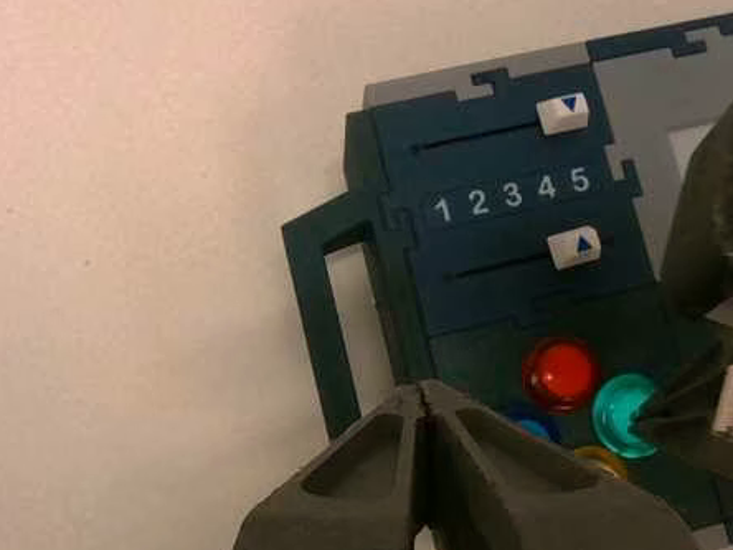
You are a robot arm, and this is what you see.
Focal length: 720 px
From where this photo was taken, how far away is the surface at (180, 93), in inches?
Approx. 15.2 in
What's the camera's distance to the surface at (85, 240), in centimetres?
Approx. 37.1 cm
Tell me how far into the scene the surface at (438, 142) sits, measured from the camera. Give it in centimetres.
Approx. 29.7 cm
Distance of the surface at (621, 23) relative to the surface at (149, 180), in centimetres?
Approx. 27.5 cm
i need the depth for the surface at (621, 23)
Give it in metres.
Approx. 0.403 m
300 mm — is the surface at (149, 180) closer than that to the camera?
Nope
